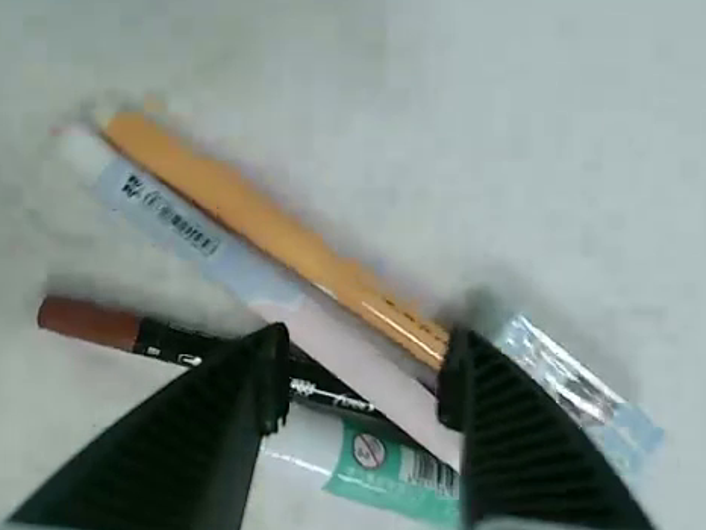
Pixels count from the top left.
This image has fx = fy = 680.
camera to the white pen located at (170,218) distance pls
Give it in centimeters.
17.8 cm

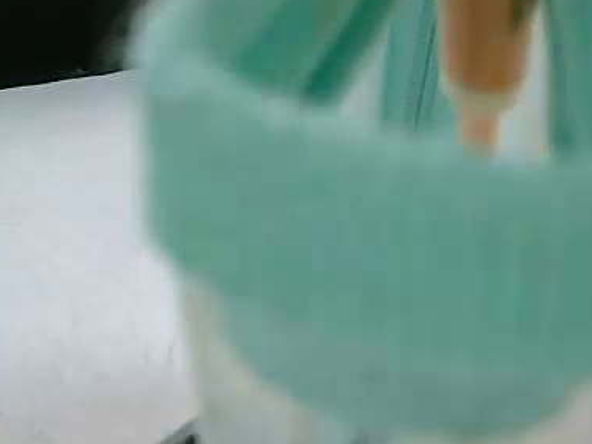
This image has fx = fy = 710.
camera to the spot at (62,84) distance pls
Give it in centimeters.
45.7 cm

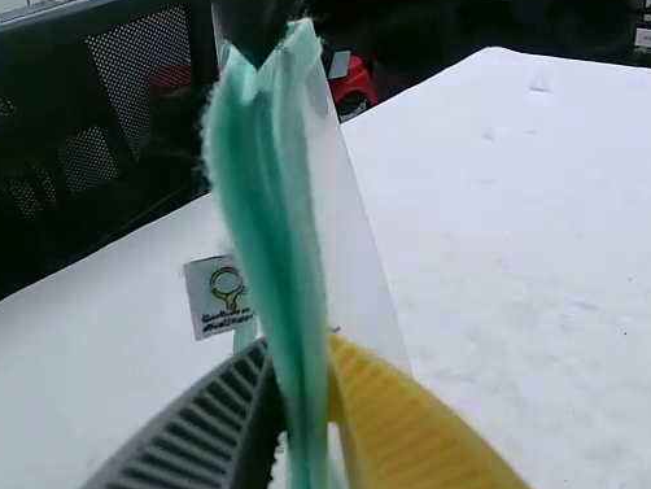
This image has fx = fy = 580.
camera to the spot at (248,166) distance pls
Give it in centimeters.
12.8 cm

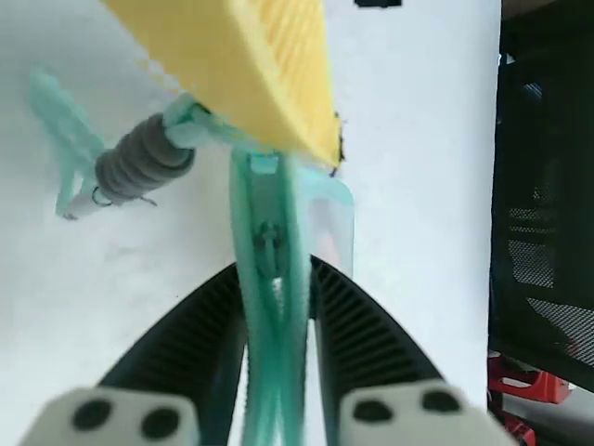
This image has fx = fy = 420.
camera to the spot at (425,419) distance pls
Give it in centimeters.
7.3 cm

